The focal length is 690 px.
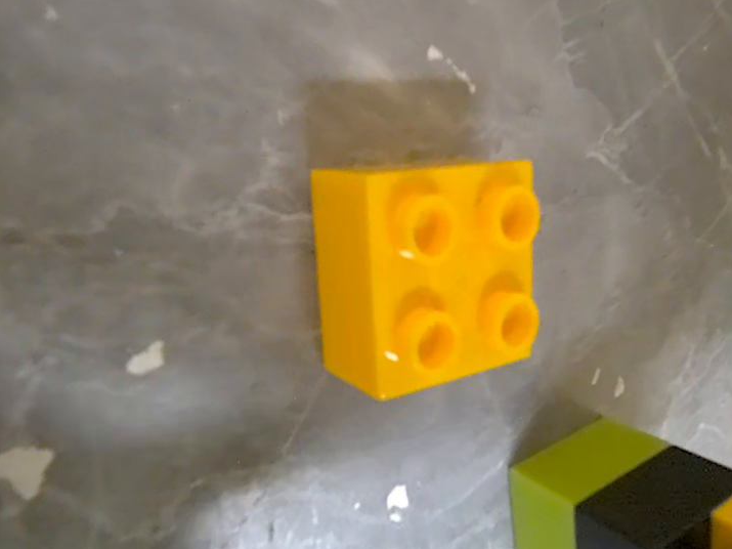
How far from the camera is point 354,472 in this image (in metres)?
0.12

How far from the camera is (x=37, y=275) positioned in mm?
94

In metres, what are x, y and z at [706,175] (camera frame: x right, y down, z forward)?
(0.084, -0.022, 0.166)

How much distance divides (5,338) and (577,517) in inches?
3.99

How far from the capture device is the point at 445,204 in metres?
0.10

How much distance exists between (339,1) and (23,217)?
5.5 cm

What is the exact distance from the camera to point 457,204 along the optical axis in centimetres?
10.3

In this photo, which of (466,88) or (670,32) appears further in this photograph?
(670,32)

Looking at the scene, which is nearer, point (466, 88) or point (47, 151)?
point (47, 151)

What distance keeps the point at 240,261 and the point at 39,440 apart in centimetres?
3.6

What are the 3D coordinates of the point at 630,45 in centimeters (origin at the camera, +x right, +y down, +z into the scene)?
(5.6, -4.5, 14.6)

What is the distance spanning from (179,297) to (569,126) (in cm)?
8.4

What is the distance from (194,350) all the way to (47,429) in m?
0.02

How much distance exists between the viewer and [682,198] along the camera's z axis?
16.2 cm

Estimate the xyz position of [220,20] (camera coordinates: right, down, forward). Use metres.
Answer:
(-0.020, -0.033, 0.102)

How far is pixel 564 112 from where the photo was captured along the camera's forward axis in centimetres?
13.8

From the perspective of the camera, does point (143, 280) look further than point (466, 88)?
No

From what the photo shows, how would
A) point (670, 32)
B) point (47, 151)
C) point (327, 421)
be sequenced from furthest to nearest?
point (670, 32), point (327, 421), point (47, 151)

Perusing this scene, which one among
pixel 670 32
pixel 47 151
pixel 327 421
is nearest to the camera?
pixel 47 151

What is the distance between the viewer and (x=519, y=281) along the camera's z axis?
0.11 meters

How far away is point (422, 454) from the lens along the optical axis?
13.1cm

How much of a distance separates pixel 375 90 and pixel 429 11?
1.6 centimetres

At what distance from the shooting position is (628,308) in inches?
6.19
